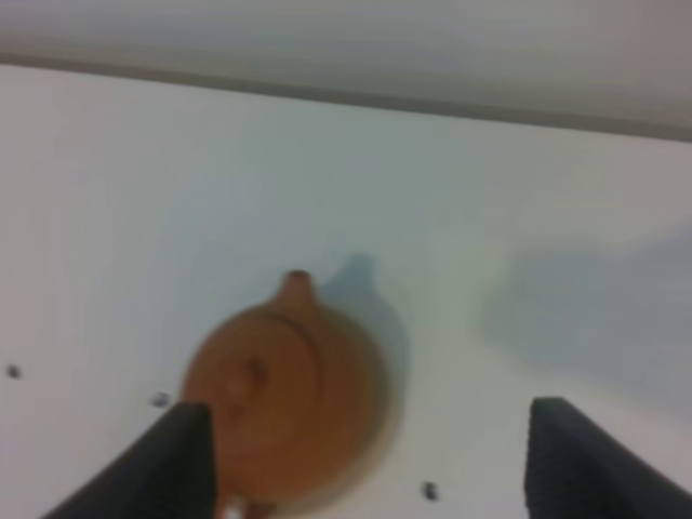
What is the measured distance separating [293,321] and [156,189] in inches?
6.44

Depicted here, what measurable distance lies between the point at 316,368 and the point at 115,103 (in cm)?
25.5

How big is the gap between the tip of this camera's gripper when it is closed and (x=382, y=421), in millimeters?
207

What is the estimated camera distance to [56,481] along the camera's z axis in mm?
341

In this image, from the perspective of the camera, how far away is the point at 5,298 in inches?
15.26

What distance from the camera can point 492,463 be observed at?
0.31 metres

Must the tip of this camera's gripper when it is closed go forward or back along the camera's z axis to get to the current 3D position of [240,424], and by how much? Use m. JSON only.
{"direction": "forward", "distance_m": 0.145}

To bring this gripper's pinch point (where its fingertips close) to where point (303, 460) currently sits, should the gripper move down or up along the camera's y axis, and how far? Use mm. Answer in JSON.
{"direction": "down", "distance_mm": 52}

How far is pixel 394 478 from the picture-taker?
0.32 metres

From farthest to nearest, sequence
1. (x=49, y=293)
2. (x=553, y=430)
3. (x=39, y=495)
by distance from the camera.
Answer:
(x=49, y=293), (x=39, y=495), (x=553, y=430)

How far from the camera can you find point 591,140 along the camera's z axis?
0.36 meters

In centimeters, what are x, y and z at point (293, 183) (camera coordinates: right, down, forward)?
(-3.2, -4.5, 38.0)

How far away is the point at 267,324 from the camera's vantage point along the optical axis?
27.8cm

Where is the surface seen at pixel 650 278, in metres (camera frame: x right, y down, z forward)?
(0.150, 0.009, 0.330)

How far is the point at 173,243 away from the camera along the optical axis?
38.0cm

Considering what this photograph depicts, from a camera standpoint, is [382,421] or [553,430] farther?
[382,421]

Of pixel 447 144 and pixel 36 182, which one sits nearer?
pixel 447 144

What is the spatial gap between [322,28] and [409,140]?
0.09m

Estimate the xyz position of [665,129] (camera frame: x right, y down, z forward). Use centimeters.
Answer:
(18.4, -7.7, 38.7)

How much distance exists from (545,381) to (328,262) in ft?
0.42

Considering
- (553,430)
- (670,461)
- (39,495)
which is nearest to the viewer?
(553,430)

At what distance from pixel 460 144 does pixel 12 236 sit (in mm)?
273

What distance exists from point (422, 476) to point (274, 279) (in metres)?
0.13

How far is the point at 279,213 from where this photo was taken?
14.72 inches

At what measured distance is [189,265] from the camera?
37.2 centimetres

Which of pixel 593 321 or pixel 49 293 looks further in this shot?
pixel 49 293

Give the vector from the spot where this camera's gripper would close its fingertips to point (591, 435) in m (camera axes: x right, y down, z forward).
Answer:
(0.034, -0.004, -0.020)
